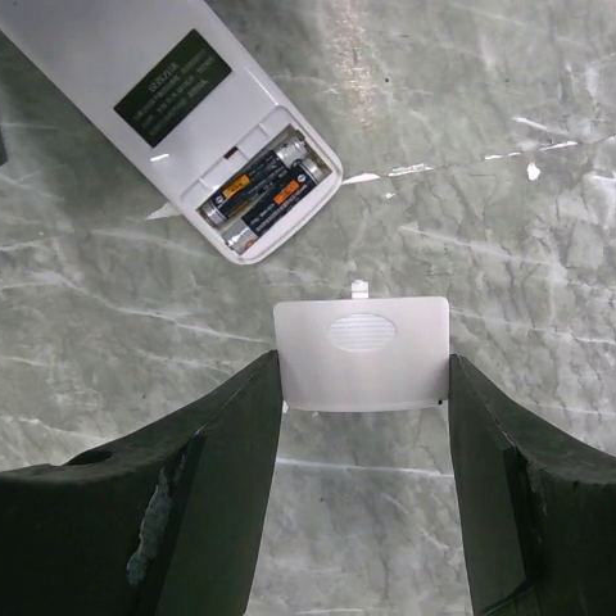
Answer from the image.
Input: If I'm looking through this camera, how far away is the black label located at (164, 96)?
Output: 6.4 in.
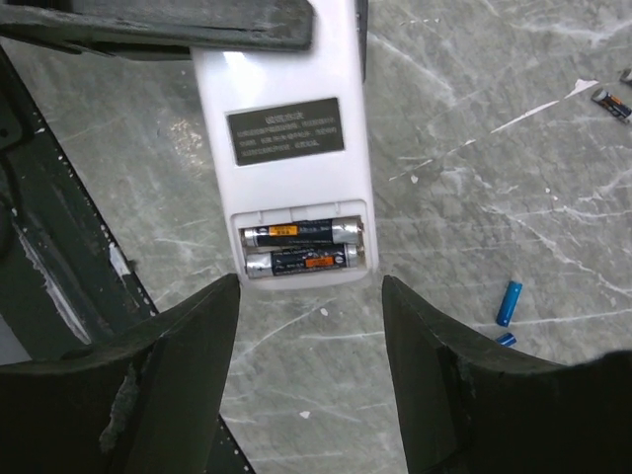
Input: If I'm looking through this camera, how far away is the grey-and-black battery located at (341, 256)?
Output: 5.6 in.
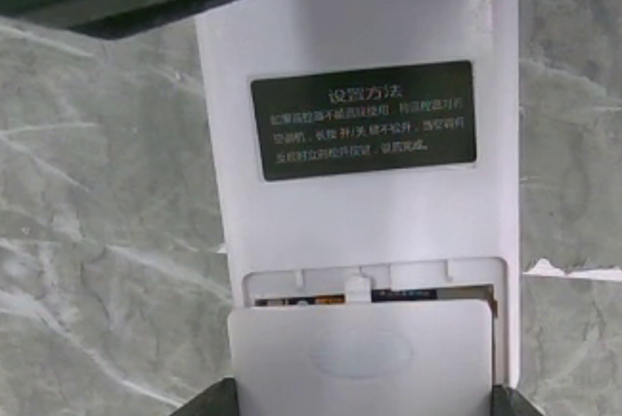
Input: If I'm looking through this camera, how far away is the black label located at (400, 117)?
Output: 5.0 in.
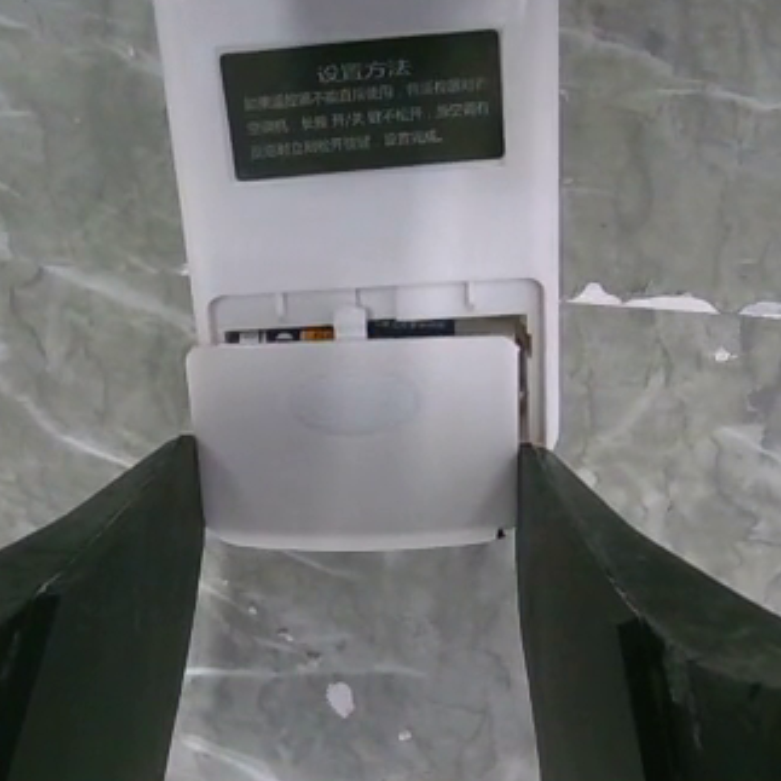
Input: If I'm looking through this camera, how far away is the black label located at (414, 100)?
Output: 5.0 in.
